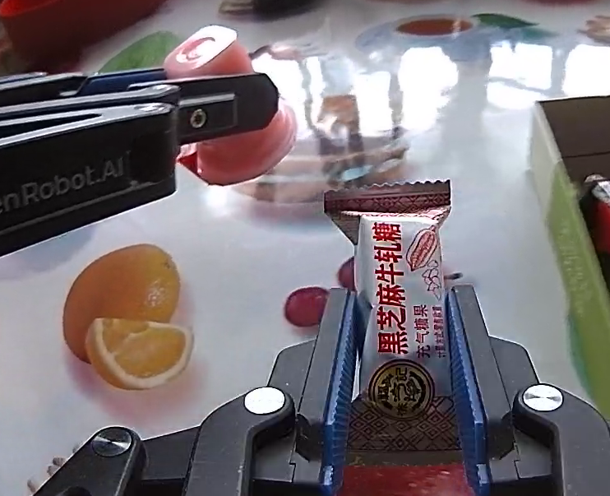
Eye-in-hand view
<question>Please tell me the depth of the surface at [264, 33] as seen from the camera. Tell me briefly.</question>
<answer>About 35.1 centimeters from the camera.</answer>
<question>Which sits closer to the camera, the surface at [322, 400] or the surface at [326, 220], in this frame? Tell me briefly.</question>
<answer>the surface at [322, 400]</answer>
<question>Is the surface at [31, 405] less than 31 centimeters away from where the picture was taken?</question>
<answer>Yes.</answer>
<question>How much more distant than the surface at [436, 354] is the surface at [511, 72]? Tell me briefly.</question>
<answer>Roughly 15.7 centimeters.</answer>
